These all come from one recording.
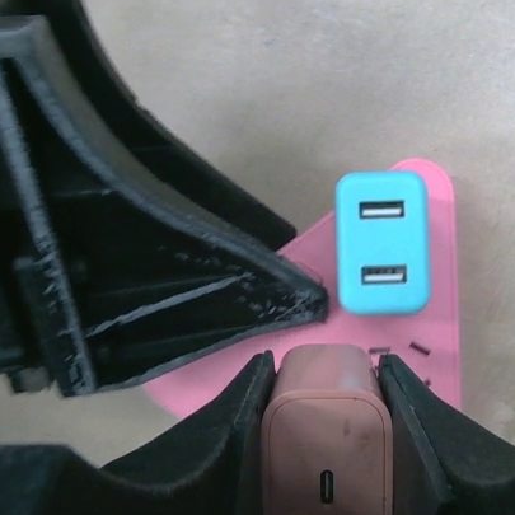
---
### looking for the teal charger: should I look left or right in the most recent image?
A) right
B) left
A

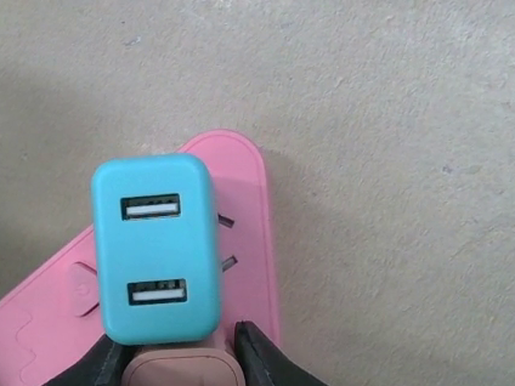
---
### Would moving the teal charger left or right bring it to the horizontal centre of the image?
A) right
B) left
A

